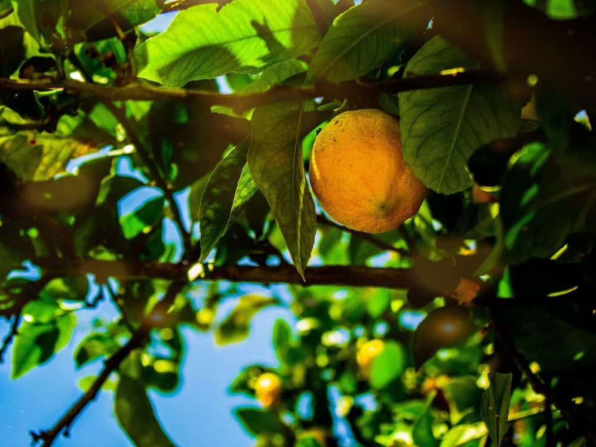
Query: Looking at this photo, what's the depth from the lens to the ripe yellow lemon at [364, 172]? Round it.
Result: approximately 54 cm
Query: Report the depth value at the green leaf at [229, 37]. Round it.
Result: approximately 53 cm
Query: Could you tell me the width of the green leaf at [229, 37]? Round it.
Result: approximately 4 cm
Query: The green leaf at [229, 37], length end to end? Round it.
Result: approximately 10 cm
